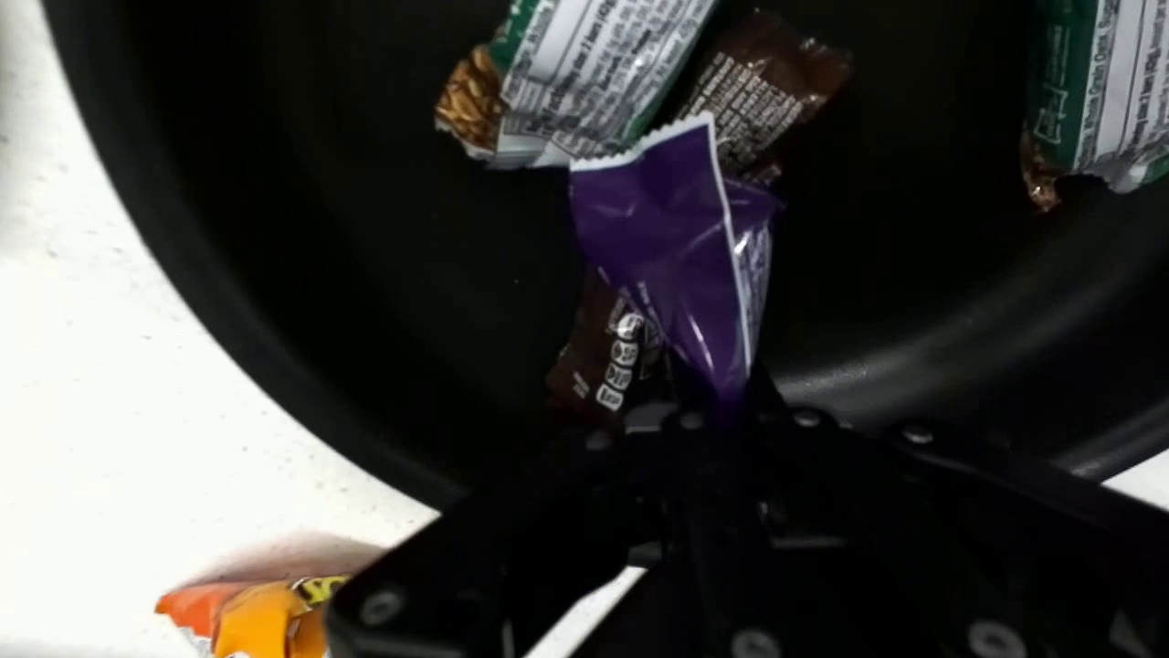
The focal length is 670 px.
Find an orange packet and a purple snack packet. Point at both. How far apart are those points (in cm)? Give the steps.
Orange packet: pixel (253, 620), depth ≈ 23.3 cm
Purple snack packet: pixel (671, 222), depth ≈ 13.7 cm
Gap in the image plane ≈ 18.3 cm
Depth gap = 23.3 - 13.7 = 9.6 cm
Straight-line distance = sqrt(gap in the image plane^2 + depth gap^2) = sqrt(18.3^2 + 9.6^2) = 20.7 cm
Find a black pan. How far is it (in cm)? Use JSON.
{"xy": [371, 261], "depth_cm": 18.3}
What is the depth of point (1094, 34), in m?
0.143
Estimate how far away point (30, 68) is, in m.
0.163
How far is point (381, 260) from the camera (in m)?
0.184
